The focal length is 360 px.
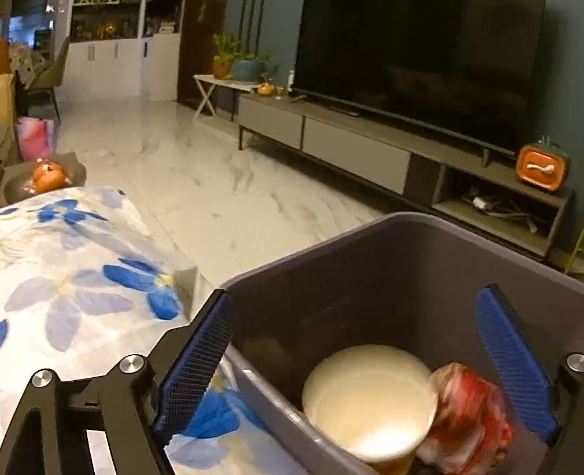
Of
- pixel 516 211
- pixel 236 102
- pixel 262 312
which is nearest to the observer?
pixel 262 312

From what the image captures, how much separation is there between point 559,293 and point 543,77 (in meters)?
1.410

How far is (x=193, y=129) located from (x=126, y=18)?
2.563 metres

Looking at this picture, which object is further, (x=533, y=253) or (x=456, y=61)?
(x=456, y=61)

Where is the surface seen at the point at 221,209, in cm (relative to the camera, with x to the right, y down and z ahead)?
(-32.6, -12.4, 159.4)

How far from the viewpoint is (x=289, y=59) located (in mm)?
2313

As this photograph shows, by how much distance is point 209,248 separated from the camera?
1.314m

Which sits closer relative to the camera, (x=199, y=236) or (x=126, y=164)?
(x=199, y=236)

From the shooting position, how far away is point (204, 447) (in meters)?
0.153

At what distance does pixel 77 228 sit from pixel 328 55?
6.172 feet

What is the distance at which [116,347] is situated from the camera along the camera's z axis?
0.623 feet

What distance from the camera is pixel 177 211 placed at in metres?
1.552

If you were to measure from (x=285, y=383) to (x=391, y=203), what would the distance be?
1.585 m

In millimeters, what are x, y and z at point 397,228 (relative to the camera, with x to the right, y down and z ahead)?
(92, -7, 298)

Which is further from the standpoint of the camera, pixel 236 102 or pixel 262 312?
pixel 236 102

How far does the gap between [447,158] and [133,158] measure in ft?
6.207

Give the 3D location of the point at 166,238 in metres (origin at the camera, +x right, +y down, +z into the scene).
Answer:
(-0.504, 0.013, 1.355)

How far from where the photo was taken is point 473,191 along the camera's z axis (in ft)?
4.360

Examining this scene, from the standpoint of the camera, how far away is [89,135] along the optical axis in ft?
8.379

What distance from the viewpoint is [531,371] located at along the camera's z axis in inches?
2.53

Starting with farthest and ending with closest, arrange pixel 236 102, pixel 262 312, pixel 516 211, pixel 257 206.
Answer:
pixel 236 102 → pixel 257 206 → pixel 516 211 → pixel 262 312

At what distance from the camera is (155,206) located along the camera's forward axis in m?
1.587

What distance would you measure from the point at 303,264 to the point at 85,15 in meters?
5.003
